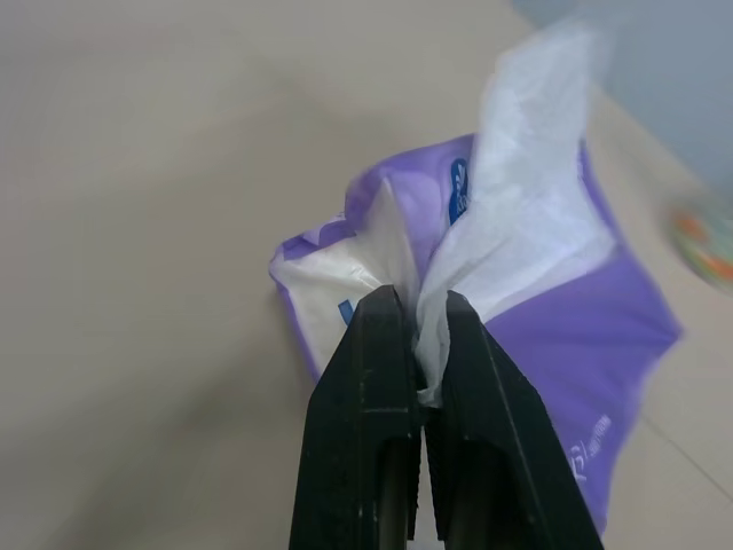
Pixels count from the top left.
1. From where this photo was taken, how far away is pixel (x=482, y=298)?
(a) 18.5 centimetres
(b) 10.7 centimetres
(b) 10.7 centimetres
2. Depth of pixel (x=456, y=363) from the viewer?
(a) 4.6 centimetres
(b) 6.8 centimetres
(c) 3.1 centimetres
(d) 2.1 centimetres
(b) 6.8 centimetres
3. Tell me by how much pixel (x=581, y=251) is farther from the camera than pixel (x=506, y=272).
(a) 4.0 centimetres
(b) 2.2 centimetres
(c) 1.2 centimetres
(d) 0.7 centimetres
(b) 2.2 centimetres
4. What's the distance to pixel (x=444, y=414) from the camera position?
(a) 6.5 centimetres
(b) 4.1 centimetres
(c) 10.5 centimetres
(a) 6.5 centimetres
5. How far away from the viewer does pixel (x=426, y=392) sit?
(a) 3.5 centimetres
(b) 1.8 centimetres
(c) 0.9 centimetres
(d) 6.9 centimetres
(d) 6.9 centimetres
